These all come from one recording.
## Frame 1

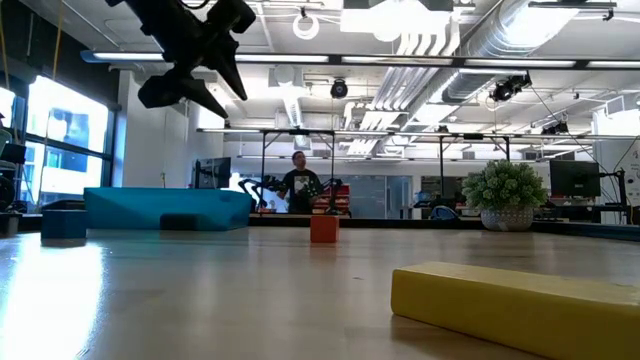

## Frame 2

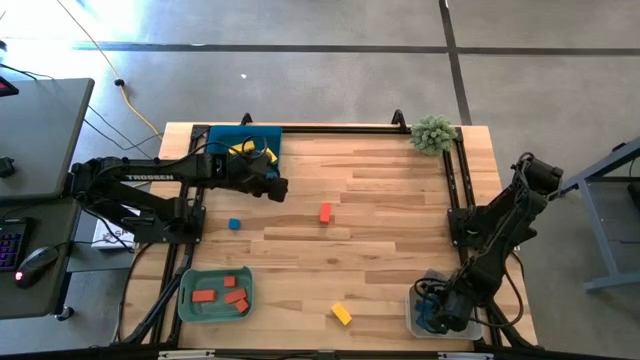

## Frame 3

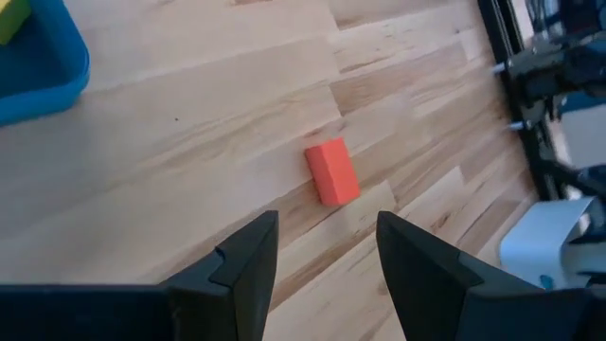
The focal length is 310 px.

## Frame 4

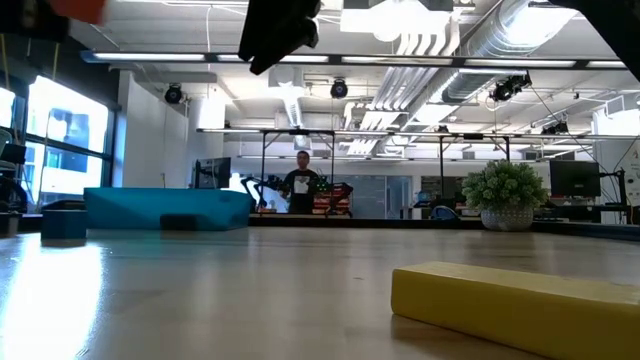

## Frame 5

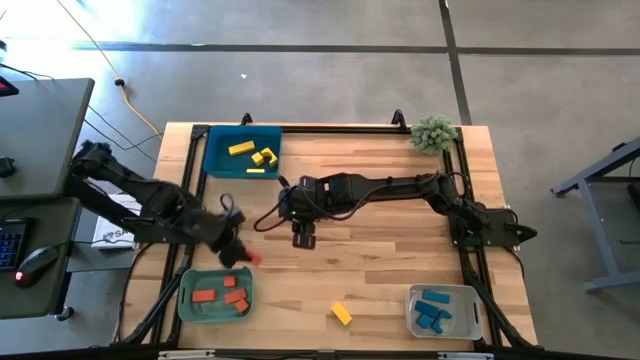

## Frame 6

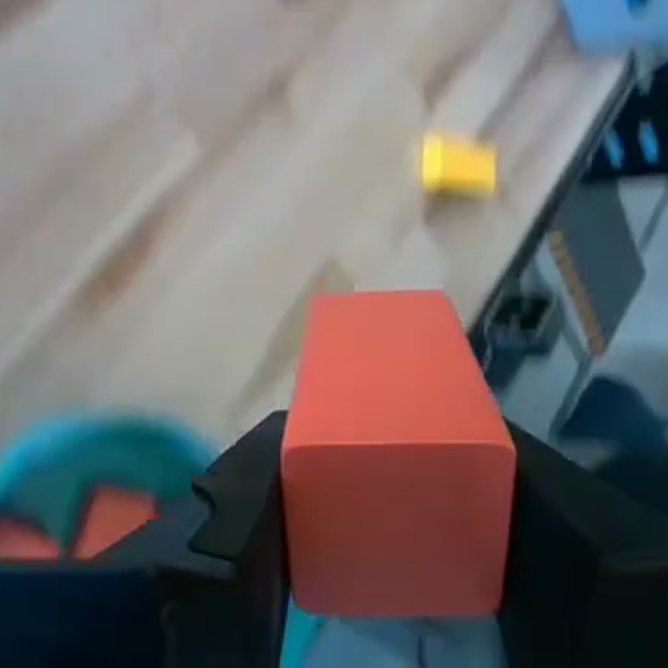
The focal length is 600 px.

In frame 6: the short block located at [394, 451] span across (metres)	0.03
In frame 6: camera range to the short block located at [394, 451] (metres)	0.08
